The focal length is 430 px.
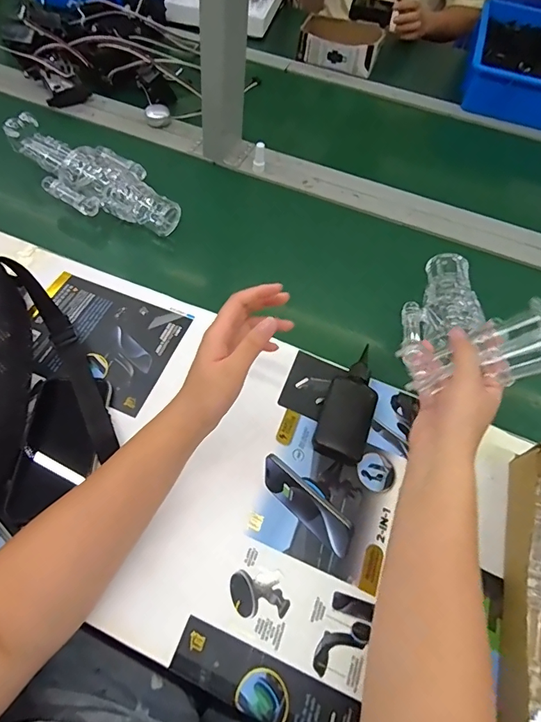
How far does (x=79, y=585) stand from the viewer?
345 mm

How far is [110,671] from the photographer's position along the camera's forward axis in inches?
18.89

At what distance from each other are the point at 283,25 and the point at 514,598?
4.457ft

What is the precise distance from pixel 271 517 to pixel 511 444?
294 mm

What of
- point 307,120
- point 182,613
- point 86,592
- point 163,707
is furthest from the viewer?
point 307,120

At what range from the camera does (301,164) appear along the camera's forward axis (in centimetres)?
73.8

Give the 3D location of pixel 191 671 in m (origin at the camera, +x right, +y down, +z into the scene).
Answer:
(-0.068, 0.257, 0.380)

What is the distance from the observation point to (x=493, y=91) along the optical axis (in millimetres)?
847

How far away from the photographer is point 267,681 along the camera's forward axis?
1.257 feet

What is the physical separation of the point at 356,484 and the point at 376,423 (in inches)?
2.93

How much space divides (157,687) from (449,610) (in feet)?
1.148

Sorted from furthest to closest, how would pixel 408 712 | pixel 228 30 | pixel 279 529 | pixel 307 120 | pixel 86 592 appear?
pixel 307 120
pixel 228 30
pixel 279 529
pixel 86 592
pixel 408 712

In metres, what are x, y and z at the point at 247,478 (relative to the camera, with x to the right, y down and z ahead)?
(-0.026, 0.120, 0.457)

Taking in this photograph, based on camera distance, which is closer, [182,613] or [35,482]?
[182,613]

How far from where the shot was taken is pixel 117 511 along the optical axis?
357 millimetres

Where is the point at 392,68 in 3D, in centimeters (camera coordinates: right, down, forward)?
(32.8, -79.3, 109.9)

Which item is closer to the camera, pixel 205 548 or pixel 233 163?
pixel 205 548

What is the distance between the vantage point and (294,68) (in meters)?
0.907

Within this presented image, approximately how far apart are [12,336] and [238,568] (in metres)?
0.329

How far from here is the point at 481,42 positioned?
0.855 metres

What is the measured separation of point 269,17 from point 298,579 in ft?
3.884

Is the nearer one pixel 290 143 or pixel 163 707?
pixel 163 707

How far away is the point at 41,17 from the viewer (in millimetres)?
719
